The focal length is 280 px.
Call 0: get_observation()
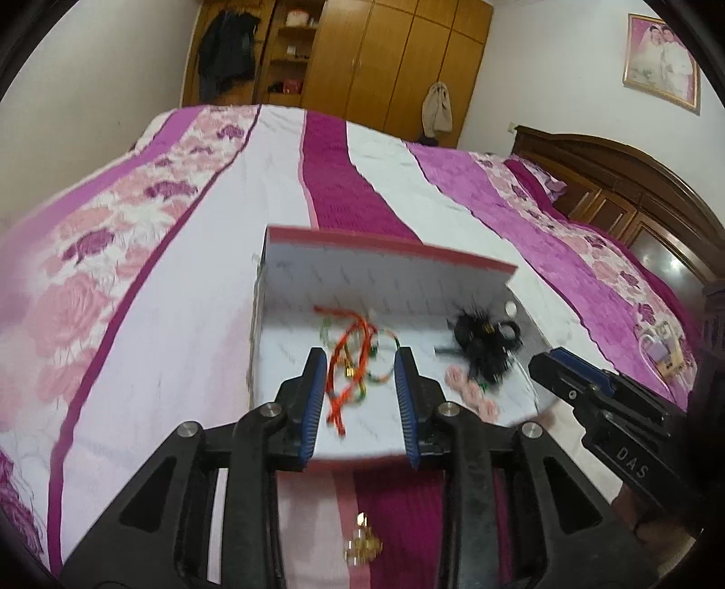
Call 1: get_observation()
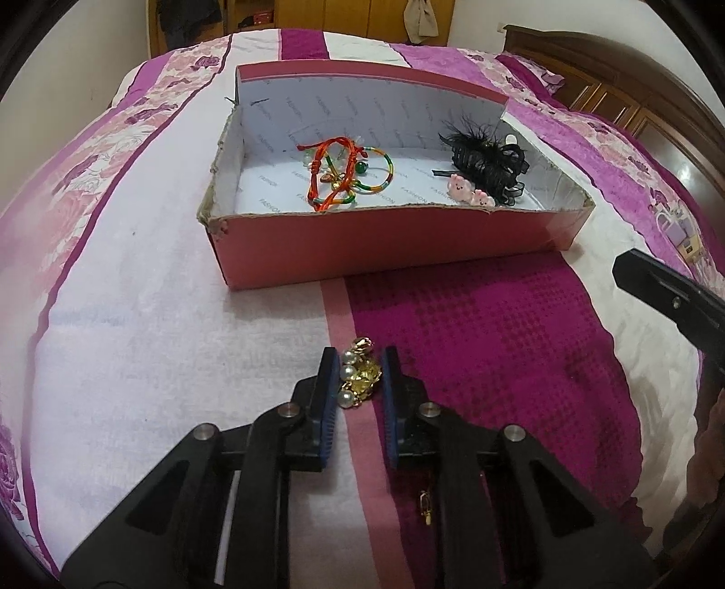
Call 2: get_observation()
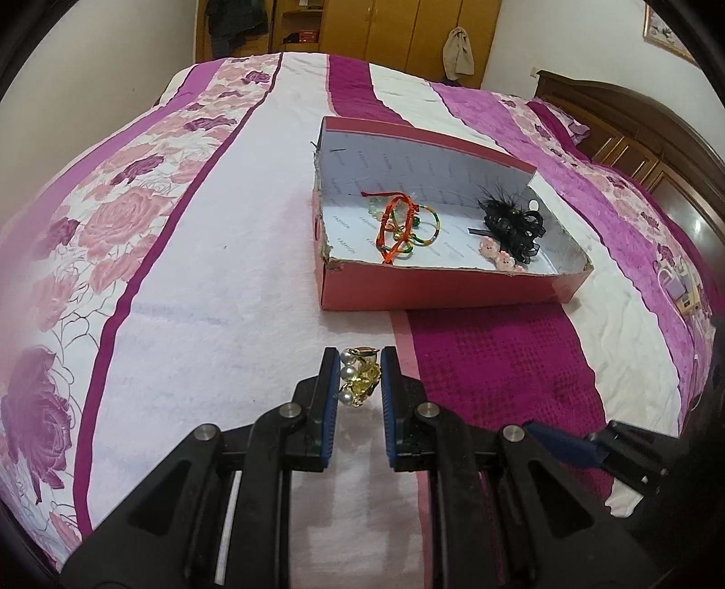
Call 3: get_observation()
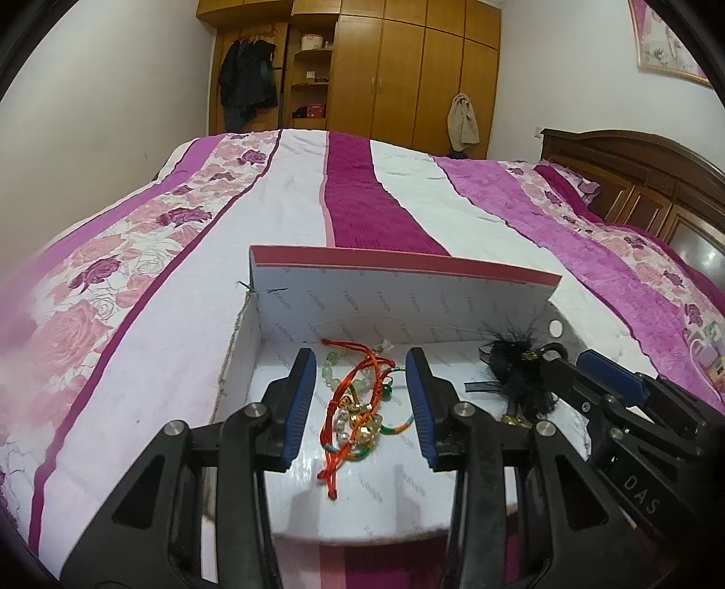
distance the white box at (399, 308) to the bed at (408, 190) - 65 cm.
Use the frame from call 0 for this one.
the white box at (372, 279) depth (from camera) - 26 cm.
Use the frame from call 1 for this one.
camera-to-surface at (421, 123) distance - 24 cm.
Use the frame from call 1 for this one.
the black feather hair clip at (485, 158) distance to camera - 20 cm.
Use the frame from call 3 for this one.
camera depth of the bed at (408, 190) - 78 cm.
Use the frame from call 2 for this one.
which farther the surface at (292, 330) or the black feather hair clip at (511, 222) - The black feather hair clip at (511, 222).
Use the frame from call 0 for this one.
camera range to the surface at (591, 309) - 44 cm.
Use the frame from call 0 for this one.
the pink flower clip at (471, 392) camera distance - 22 cm.
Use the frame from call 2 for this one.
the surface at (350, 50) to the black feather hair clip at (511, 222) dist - 251 cm.
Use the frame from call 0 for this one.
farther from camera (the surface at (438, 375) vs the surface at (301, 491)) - The surface at (438, 375).
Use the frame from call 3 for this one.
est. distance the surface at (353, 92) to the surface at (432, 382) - 259 cm.
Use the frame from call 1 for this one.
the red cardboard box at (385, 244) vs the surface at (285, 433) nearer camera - The surface at (285, 433).
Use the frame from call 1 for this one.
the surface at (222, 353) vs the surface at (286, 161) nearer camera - The surface at (222, 353).
